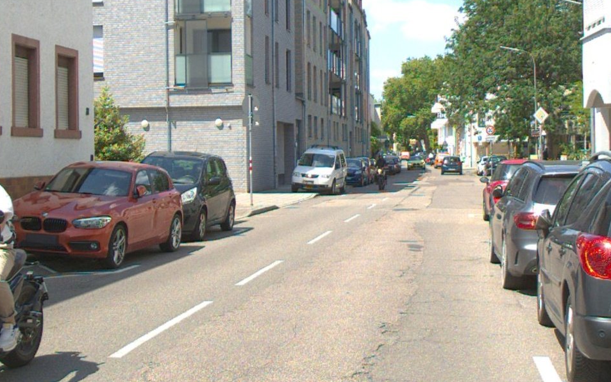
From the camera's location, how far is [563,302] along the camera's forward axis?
7.78 meters

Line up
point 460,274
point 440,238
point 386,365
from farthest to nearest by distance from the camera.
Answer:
1. point 440,238
2. point 460,274
3. point 386,365

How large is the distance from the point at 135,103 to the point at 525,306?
32163 millimetres

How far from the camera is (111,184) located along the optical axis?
58.2ft

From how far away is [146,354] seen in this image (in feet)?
25.0

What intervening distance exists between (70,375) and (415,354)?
2488 mm

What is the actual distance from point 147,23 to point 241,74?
13.9ft

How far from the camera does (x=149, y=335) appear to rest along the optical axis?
8.46 metres

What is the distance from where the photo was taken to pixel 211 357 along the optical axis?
24.4 feet

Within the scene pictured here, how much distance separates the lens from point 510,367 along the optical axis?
24.2 feet

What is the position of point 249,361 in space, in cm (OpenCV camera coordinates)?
(-39, 114, 730)

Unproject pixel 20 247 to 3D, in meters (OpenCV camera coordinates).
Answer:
(-2.05, 0.39, 7.44)

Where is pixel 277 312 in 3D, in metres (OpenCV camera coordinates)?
(-0.25, 1.06, 9.53)

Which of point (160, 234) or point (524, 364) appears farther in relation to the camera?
point (160, 234)

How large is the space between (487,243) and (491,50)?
62.0 m

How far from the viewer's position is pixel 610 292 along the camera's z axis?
6402mm

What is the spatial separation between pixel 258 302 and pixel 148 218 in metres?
6.43

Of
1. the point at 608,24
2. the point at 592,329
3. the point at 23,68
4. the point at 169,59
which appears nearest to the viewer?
the point at 592,329

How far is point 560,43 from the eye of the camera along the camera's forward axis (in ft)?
246

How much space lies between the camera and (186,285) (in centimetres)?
1197

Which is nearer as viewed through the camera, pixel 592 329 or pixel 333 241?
pixel 592 329

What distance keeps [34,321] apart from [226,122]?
33.4 metres

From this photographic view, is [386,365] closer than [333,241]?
Yes
